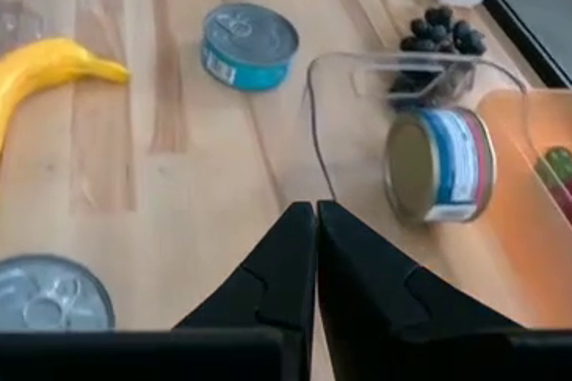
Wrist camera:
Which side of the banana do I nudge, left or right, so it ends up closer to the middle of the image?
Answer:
left
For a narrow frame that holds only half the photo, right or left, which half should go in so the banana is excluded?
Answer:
right
